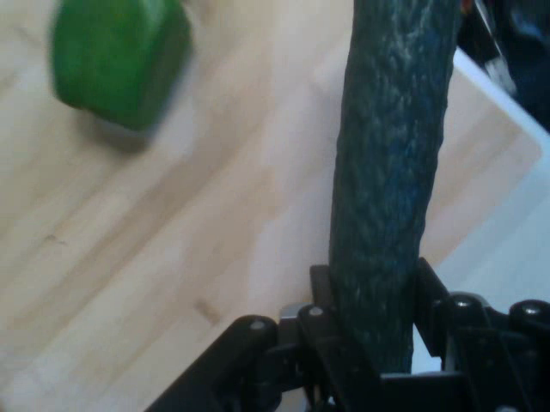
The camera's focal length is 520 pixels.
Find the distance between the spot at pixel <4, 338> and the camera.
roughly 33.6 centimetres

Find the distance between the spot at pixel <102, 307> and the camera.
roughly 33.3 centimetres

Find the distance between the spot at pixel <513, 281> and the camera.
roughly 32.1 centimetres

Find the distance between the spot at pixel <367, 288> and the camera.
roughly 16.3 centimetres

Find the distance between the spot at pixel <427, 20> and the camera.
roughly 15.1 centimetres

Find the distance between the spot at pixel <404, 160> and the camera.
roughly 15.6 centimetres

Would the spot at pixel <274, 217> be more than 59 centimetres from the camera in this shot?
no

